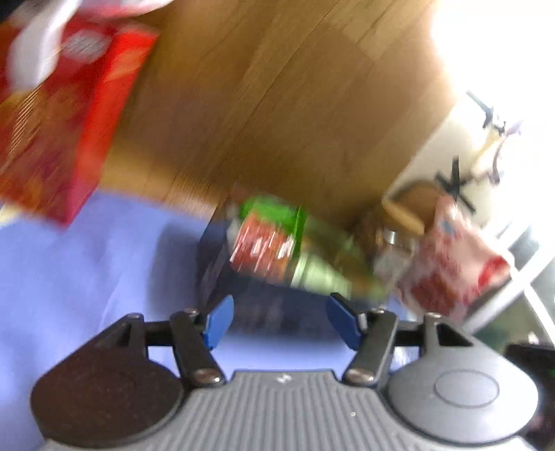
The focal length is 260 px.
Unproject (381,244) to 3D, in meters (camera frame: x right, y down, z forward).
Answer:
(0.145, 0.009, 0.364)

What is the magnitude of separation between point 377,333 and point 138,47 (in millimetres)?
262

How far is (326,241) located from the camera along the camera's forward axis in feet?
1.169

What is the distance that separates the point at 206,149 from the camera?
30.6 cm

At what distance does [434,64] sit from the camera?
0.257 meters

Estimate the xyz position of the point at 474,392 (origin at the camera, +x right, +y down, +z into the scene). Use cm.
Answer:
(4.8, 3.9, 4.3)

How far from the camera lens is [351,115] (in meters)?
0.307

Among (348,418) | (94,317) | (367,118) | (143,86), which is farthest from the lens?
(367,118)

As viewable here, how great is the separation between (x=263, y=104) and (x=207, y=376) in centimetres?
29.5

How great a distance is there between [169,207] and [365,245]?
286mm

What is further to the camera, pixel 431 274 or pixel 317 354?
pixel 431 274

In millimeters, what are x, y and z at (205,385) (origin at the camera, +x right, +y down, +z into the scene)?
(-20, 38, 58)

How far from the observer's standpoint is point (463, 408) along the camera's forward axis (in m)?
0.040

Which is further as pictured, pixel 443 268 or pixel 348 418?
pixel 443 268

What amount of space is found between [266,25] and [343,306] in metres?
0.284

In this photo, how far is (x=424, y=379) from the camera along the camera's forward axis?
0.053 meters

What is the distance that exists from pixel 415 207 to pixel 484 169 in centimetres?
17.2

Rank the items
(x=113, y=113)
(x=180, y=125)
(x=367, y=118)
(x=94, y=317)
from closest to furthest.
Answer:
(x=94, y=317) → (x=113, y=113) → (x=180, y=125) → (x=367, y=118)

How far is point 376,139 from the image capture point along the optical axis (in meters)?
0.341

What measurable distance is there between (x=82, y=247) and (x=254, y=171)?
0.774 feet

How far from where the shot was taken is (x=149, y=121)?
259 millimetres

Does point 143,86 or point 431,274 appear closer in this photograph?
point 143,86

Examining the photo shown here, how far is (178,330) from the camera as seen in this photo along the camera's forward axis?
3.21 inches
